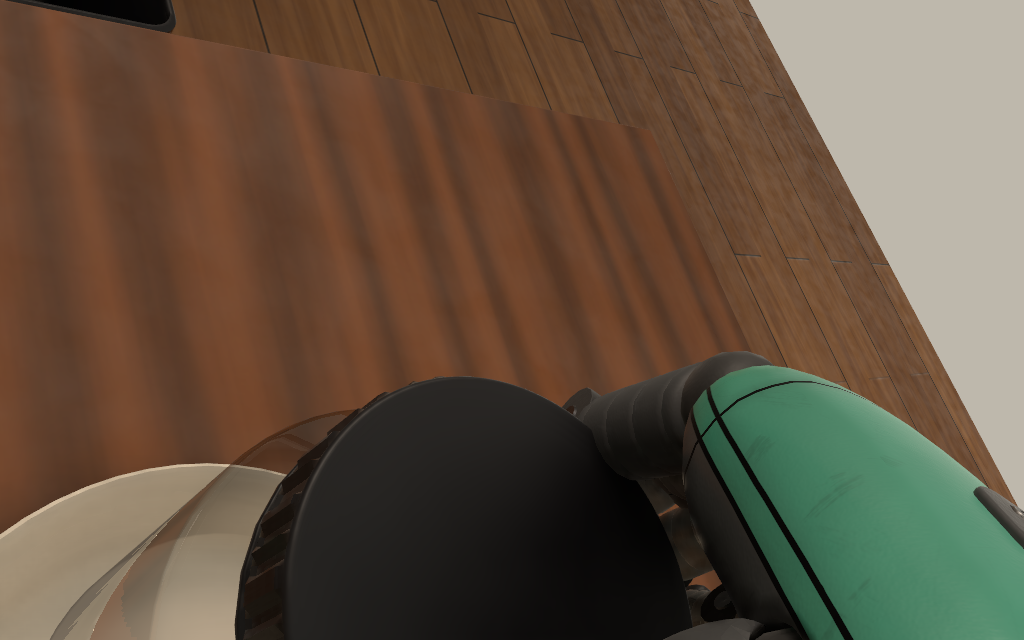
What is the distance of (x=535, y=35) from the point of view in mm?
2311

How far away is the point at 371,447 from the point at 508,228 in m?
0.473

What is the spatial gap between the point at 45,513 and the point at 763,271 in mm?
2287

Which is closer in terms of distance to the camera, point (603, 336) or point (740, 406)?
point (740, 406)

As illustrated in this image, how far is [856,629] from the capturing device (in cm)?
8.7

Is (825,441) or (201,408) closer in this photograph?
(825,441)

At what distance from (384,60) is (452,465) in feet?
6.078

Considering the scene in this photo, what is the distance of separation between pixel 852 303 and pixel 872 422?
2707 millimetres

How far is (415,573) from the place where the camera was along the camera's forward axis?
0.136 meters

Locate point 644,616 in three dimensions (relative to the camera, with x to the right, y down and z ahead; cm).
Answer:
(2.2, 5.0, 15.8)

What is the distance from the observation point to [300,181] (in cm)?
51.7

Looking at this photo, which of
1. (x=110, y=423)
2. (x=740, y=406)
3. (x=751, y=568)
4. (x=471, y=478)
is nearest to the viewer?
(x=751, y=568)

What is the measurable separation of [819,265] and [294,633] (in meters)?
2.690

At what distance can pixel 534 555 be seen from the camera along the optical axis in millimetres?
150

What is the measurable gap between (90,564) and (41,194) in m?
0.176

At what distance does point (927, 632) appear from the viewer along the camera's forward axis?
0.271ft

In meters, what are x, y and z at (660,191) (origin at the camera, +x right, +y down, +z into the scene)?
(0.118, -0.102, 0.747)

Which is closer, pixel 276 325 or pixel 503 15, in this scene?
pixel 276 325

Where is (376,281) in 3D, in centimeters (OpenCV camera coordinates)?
(-7.4, -2.1, 51.5)

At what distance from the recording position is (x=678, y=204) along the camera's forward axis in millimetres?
754

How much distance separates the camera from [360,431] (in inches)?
5.55

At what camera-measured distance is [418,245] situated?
549 mm

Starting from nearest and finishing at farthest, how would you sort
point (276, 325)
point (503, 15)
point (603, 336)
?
point (276, 325), point (603, 336), point (503, 15)
